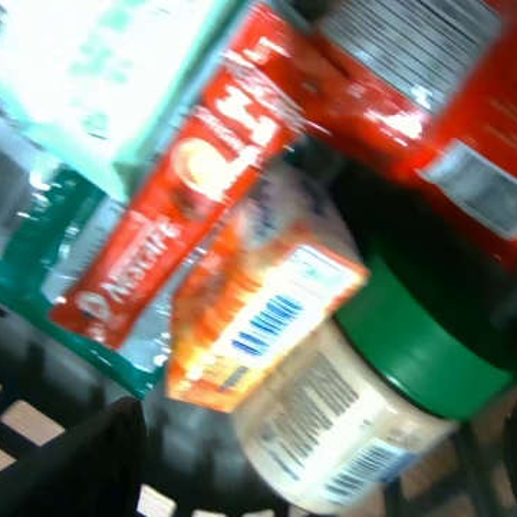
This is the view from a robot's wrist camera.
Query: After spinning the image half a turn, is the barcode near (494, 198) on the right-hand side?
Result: no
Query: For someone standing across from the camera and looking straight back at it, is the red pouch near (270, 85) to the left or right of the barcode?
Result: right
